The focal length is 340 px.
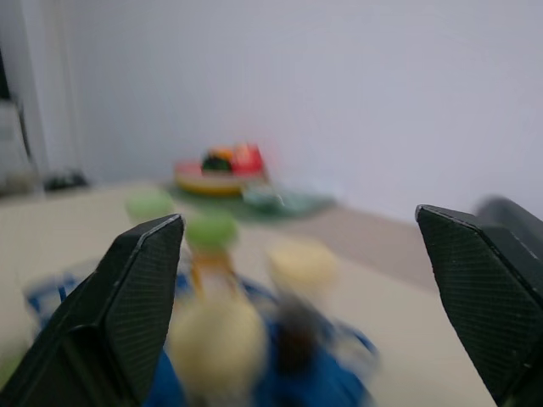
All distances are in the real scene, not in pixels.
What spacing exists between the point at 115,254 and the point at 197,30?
0.845 meters

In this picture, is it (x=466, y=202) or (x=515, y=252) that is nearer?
(x=515, y=252)

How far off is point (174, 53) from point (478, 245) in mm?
905

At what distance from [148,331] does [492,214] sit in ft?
1.611

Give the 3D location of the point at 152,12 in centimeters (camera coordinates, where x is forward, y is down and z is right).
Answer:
(85.7, -49.2, -29.6)

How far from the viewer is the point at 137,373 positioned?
0.215ft

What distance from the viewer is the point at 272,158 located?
28.93 inches

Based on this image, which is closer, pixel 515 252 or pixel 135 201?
pixel 515 252

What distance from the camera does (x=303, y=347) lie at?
179 mm

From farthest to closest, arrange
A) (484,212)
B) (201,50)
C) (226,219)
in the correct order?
(201,50), (484,212), (226,219)

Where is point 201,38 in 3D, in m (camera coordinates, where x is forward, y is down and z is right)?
(0.787, -0.388, -0.155)

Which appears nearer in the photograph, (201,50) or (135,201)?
(135,201)

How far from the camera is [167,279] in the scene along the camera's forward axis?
0.279ft

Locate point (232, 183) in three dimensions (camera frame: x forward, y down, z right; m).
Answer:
(0.688, -0.039, -0.072)

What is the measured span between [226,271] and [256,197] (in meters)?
0.360

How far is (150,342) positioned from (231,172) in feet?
2.159

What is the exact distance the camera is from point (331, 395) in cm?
18.3

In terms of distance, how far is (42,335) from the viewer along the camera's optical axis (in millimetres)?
54

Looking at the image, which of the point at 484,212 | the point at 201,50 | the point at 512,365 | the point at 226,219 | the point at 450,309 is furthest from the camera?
the point at 201,50

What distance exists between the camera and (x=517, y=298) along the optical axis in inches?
2.38

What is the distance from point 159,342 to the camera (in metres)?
0.077

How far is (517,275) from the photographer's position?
0.061m
